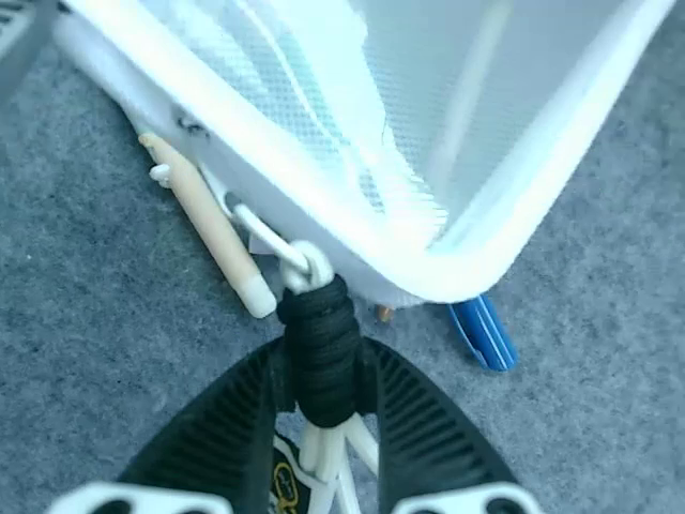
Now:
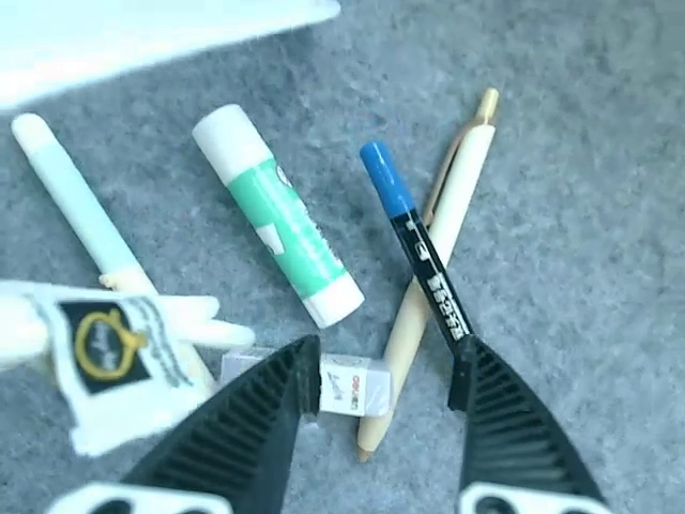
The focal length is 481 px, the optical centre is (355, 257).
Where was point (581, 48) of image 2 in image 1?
out of view
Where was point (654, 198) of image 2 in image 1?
[652, 78]
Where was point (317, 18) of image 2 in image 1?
out of view
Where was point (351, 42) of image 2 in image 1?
out of view
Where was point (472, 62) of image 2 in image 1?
out of view
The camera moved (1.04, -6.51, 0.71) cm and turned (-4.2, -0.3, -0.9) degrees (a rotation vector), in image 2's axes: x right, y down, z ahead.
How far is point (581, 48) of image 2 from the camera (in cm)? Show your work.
Match in image 1: out of view, so can't triangulate
Depth by eye ≈ 18.7 cm
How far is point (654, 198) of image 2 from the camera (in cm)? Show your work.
Match in image 1: (652, 78)
Lens distortion: small
Without the rotation = (652, 78) rotated by (4.2, 0.3, 0.9) degrees = (668, 41)
Parallax in y = 41 - 198 = -157 px
Pixels from centre = 41 - 257 = -216 px
Depth = (focal length * move down - pixels from centre * move ahead) / parallax = (481 * (-6.51) - (-216) * 0.71) / (-157) = (-3131.31 - (-153.36)) / (-157) = -2977.95 / (-157) = 19.0 cm
